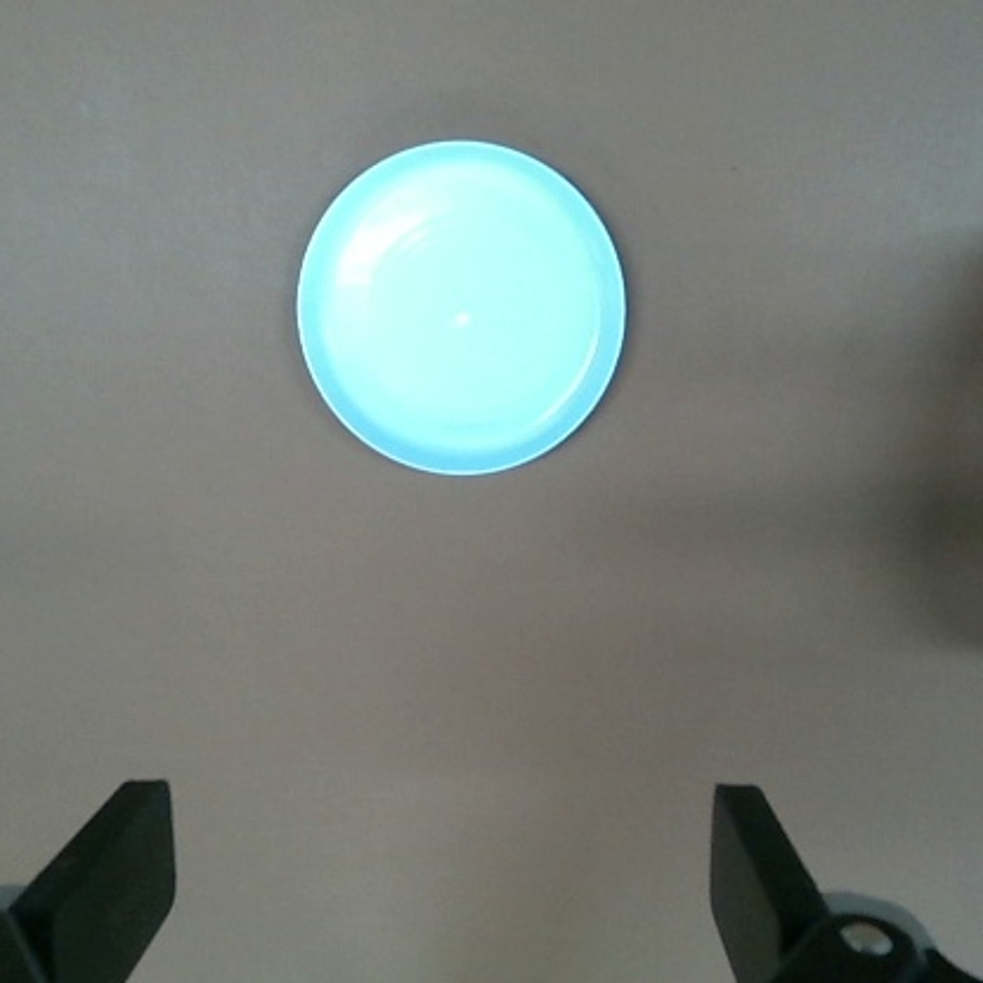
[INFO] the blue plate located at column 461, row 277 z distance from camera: 52.2 centimeters
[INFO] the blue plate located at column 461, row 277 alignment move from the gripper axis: 1.1 centimeters left, 15.1 centimeters up
